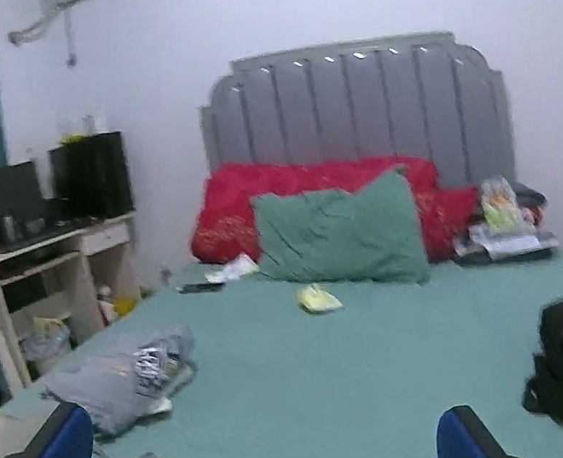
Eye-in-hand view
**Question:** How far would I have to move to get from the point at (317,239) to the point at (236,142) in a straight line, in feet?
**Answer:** 2.8 feet.

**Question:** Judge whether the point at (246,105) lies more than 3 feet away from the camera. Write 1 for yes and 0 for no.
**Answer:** 1

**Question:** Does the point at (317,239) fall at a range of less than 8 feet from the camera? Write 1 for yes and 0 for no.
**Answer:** 1

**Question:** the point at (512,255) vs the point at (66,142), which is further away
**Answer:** The point at (66,142).

